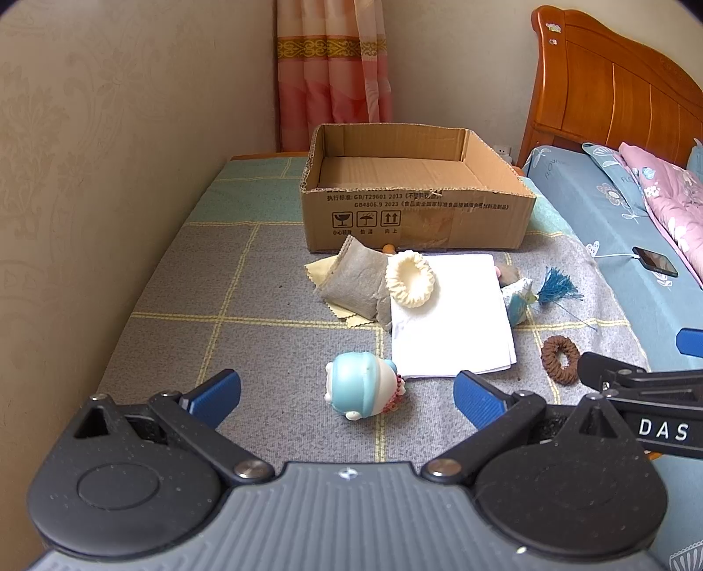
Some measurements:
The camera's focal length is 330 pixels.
Operator: For this image, is the camera closer to the point at (90, 218) or not, when compared with the point at (193, 424)? Answer yes or no.
Robot: no
Operator: For this image, is the camera closer to the point at (542, 54) or not, when compared with the point at (115, 167)? Answer yes or no.
Robot: no
Operator: For this image, is the camera closer to the point at (439, 239) or not, when compared with the point at (402, 88)? Answer yes or no.
Robot: yes
Operator: Tell me the distance between the camera and the point at (211, 283). I need it in cm. Digits only.
Robot: 32.1
Operator: What distance is there between the point at (90, 218) and the point at (193, 424) (cm)? Digits only.
Robot: 28.4
